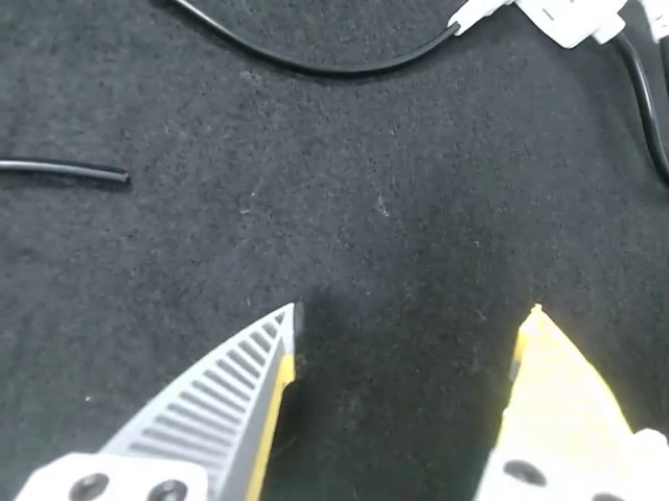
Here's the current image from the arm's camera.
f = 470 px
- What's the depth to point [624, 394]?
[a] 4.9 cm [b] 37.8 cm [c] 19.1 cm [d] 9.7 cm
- c
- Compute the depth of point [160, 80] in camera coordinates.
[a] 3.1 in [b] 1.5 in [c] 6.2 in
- c
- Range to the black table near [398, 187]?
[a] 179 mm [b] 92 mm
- a
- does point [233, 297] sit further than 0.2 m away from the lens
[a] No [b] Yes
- a
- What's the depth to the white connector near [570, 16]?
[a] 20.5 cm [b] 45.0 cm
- a
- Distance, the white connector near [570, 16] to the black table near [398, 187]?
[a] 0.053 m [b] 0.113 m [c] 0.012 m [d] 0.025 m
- b
